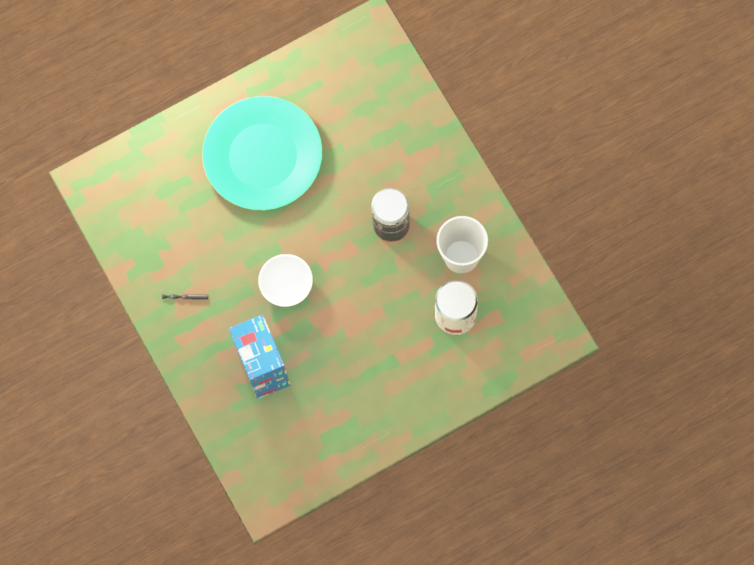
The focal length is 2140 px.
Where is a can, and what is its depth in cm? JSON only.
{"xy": [456, 307], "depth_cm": 370.8}
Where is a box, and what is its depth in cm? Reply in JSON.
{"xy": [260, 356], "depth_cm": 364.1}
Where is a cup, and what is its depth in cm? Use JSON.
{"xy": [462, 243], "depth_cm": 384.7}
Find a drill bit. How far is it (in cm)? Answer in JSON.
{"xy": [186, 296], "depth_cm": 383.3}
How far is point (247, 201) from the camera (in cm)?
386.5
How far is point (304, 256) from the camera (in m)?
3.853
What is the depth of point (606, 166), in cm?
483.6
